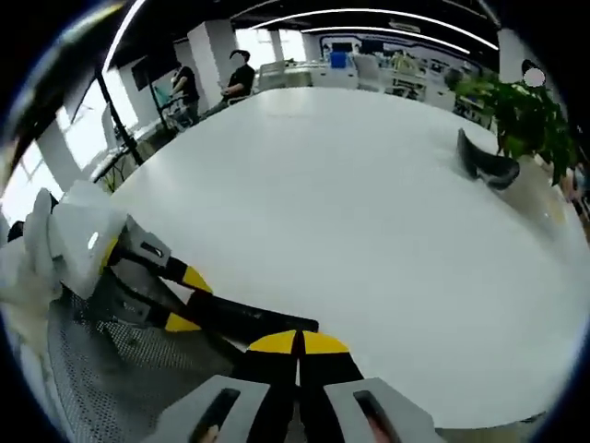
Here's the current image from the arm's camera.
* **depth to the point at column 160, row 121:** 141.5 centimetres
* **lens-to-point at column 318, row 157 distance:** 35.4 centimetres
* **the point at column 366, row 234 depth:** 23.1 centimetres
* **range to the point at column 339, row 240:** 23.2 centimetres
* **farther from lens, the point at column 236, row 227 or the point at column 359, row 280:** The point at column 236, row 227
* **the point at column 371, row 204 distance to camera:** 26.1 centimetres
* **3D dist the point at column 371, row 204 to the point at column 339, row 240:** 8.0 centimetres
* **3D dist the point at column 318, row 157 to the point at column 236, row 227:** 20.9 centimetres
